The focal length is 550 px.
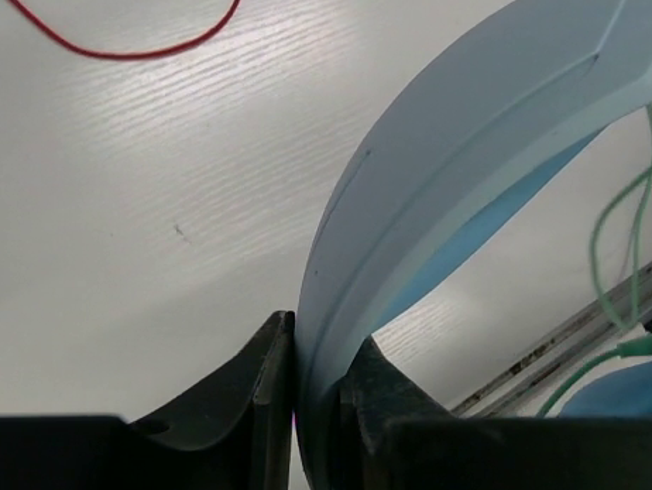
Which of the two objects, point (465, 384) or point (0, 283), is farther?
point (465, 384)

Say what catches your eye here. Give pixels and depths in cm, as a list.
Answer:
- wide blue headband (490, 98): 9.1 cm

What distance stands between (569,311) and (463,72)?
14.78 inches

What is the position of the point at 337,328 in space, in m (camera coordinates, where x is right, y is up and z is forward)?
(0.002, -0.015, 0.100)

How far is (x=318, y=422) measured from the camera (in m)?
0.107

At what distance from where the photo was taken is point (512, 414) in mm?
404

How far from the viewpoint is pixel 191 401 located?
3.37 inches

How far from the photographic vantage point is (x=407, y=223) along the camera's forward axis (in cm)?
9.2

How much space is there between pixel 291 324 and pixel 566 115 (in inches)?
3.08

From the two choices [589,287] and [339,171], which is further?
[589,287]

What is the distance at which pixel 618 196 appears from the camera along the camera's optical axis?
439mm

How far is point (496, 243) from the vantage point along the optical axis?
0.405 metres

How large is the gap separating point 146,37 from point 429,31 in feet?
0.630

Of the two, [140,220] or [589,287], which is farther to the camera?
[589,287]

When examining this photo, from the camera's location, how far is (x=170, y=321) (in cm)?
32.9

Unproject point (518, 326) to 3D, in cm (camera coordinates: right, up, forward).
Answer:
(14.5, -6.2, 41.0)

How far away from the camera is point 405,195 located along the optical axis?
94 mm

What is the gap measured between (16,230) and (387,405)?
286 millimetres
